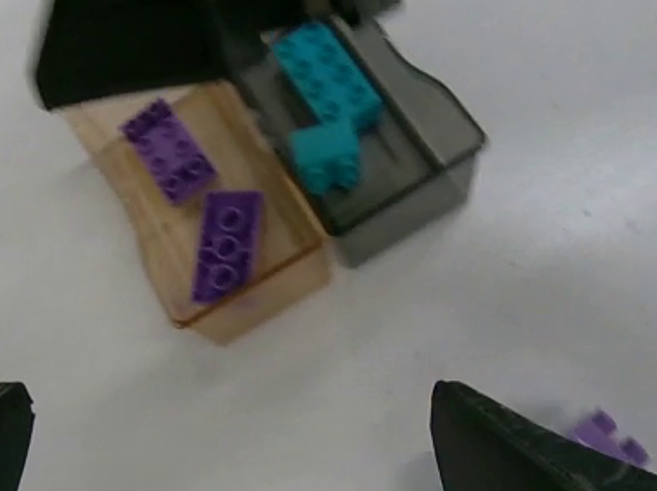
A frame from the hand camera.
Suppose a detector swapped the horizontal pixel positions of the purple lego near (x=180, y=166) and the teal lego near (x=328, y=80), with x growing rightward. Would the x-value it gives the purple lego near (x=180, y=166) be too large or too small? Too large.
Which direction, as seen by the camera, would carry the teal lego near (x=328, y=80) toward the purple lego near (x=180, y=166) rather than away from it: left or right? Left.
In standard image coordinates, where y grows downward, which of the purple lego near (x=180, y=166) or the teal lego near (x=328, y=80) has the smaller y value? The teal lego.
